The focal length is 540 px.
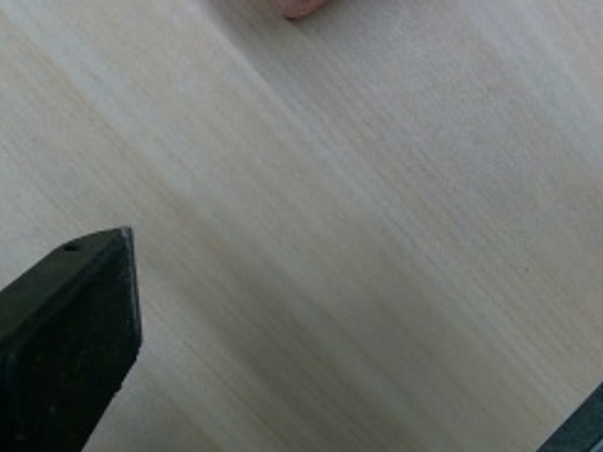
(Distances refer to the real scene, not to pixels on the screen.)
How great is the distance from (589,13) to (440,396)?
0.109 metres

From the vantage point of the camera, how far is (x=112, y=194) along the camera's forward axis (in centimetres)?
12.9

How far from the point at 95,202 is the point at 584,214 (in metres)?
0.126

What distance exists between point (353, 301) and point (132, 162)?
64mm

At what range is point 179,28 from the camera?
12.7cm

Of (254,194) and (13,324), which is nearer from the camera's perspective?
(13,324)

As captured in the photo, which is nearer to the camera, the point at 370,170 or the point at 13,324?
the point at 13,324

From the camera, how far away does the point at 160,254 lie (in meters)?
0.132

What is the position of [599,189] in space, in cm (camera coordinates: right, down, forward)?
(8.1, -1.0, 14.3)

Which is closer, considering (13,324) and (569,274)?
(13,324)

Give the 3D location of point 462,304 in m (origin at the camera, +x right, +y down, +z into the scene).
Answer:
(0.043, 0.021, 0.142)

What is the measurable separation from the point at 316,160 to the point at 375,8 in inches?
1.57

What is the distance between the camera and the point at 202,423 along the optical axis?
138mm

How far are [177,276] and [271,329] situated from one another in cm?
2.7

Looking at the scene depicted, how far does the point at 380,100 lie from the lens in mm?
134

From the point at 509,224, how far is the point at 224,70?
0.083m

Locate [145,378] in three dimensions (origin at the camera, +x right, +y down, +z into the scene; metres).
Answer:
(-0.038, 0.038, 0.135)

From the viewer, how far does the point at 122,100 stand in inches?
5.00

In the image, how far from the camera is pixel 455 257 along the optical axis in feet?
0.460

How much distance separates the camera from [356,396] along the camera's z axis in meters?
0.141

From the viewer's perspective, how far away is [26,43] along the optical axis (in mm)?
124
